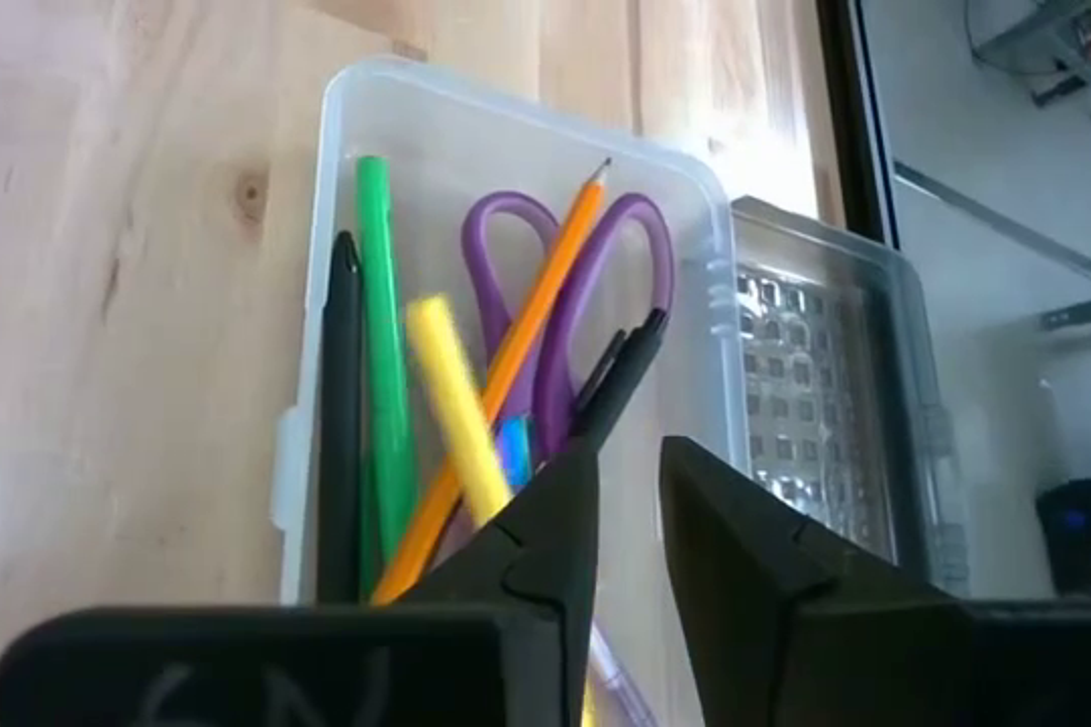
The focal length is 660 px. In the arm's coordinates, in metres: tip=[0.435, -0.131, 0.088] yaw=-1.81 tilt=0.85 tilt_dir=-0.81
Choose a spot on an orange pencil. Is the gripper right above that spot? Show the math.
Orange pencil: at (419, 542)
Where the gripper would land: (475, 510)
Gap right in the picture: about -0.014 m
Gap up in the picture: about -0.007 m
Picture right, in the arm's axes = (cos(yaw), sin(yaw)) = (cos(-1.81), sin(-1.81)) = (-0.237, -0.972)
Picture up, in the arm's axes = (-sin(yaw), cos(yaw)) = (0.972, -0.237)
Move = gap right * picture right + gap up * picture up = -0.014 * (-0.237, -0.972) + (-0.007) * (0.972, -0.237) = (-0.003, 0.015) m
New position = tip + move = (0.435, -0.131) + (-0.003, 0.015) = (0.432, -0.116) m
Length of the move = sqrt((-0.003)^2 + 0.015^2) = 0.015 m
Lined up (within 0.02 m)? 0.015 < 0.02, so yes
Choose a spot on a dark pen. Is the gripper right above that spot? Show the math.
Dark pen: at (344, 305)
Where the gripper would land: (475, 510)
Gap right in the picture: about -0.038 m
Gap up in the picture: about 0.047 m
Picture right, in the arm's axes = (cos(yaw), sin(yaw)) = (cos(-1.81), sin(-1.81)) = (-0.237, -0.972)
Picture up, in the arm's axes = (-sin(yaw), cos(yaw)) = (0.972, -0.237)
Move = gap right * picture right + gap up * picture up = -0.038 * (-0.237, -0.972) + 0.047 * (0.972, -0.237) = (0.055, 0.026) m
New position = tip + move = (0.435, -0.131) + (0.055, 0.026) = (0.490, -0.105) m
Length of the move = sqrt(0.055^2 + 0.026^2) = 0.061 m
Lined up (within 0.02 m)? 0.061 >= 0.02, so no
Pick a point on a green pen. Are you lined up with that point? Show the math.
Green pen: at (392, 465)
Where the gripper would land: (475, 510)
Gap right in the picture: about -0.020 m
Gap up in the picture: about 0.011 m
Picture right, in the arm's axes = (cos(yaw), sin(yaw)) = (cos(-1.81), sin(-1.81)) = (-0.237, -0.972)
Picture up, in the arm's axes = (-sin(yaw), cos(yaw)) = (0.972, -0.237)
Move = gap right * picture right + gap up * picture up = -0.020 * (-0.237, -0.972) + 0.011 * (0.972, -0.237) = (0.015, 0.017) m
New position = tip + move = (0.435, -0.131) + (0.015, 0.017) = (0.450, -0.114) m
Length of the move = sqrt(0.015^2 + 0.017^2) = 0.023 m
Lined up (within 0.02 m)? 0.023 >= 0.02, so no
